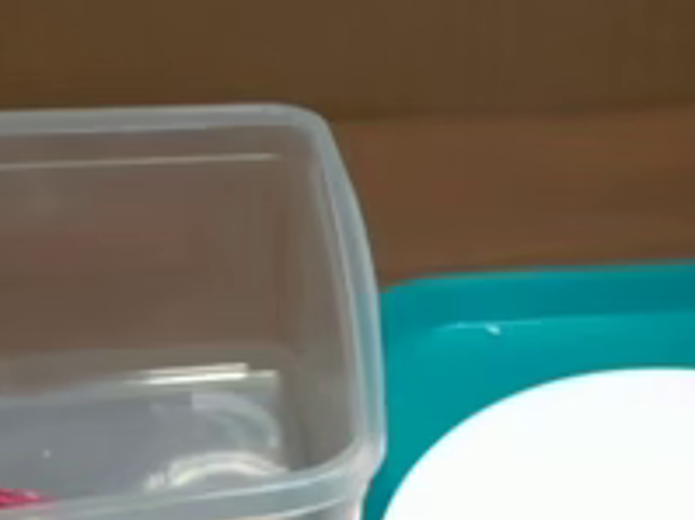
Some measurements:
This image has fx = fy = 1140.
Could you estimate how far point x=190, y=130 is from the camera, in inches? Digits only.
14.1
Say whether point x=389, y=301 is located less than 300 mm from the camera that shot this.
No
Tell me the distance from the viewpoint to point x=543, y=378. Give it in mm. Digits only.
410
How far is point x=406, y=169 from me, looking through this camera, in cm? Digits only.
57.1
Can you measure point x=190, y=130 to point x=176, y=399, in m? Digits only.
0.099
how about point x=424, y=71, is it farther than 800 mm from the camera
No
